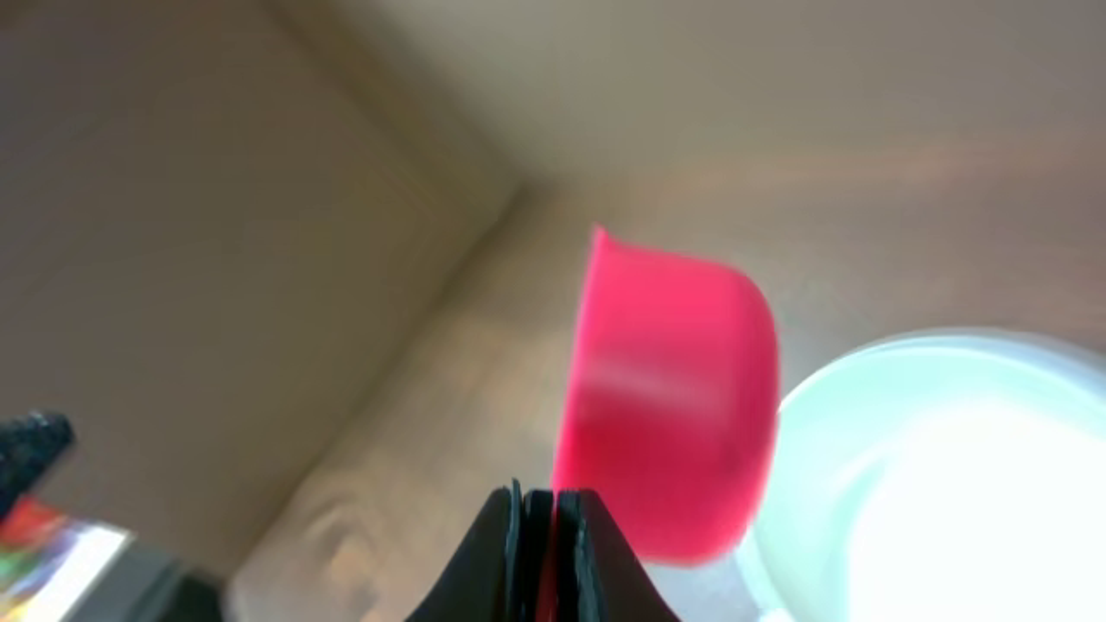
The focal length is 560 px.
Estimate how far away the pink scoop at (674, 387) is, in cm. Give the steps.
Actual size ≈ 6.6 cm
Edge pixels: (647, 557), (695, 260)
Size in pixels = √((695 − 647)² + (557 − 260)²) = 301 px
Distance = focal length × actual size / size in pixels = 560 × 6.6 / 301 = 12.3 cm
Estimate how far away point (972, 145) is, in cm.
45.8
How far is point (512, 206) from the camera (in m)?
0.97
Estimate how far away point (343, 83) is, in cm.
80.3
